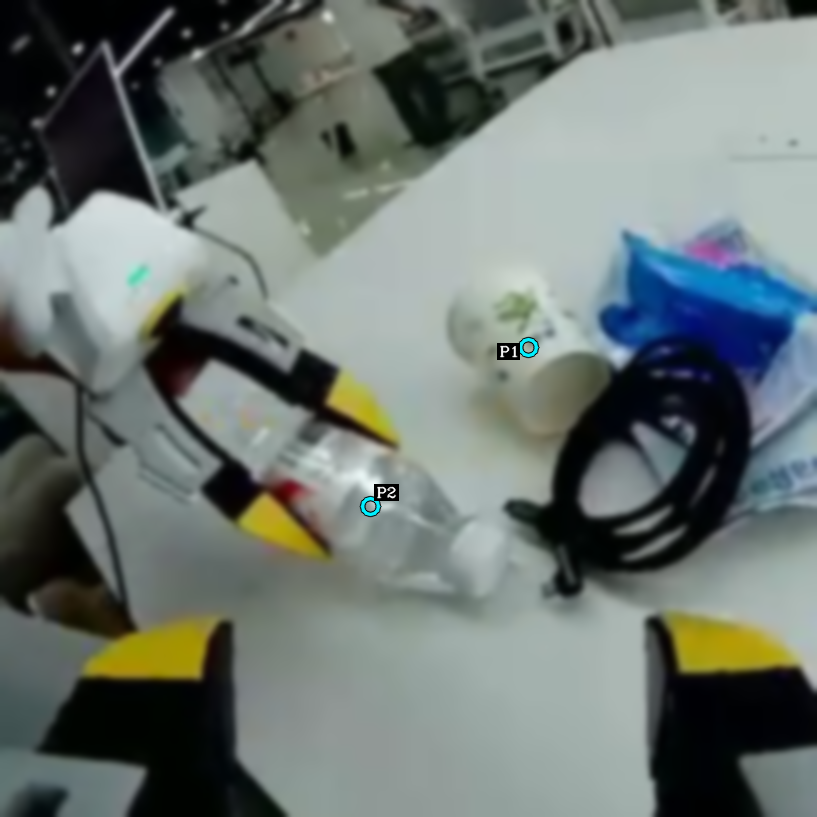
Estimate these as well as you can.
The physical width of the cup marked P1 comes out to 5.7 centimeters.
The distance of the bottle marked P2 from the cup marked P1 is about 10.9 centimeters.
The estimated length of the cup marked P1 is 9.3 centimeters.
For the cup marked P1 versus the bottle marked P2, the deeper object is the cup.
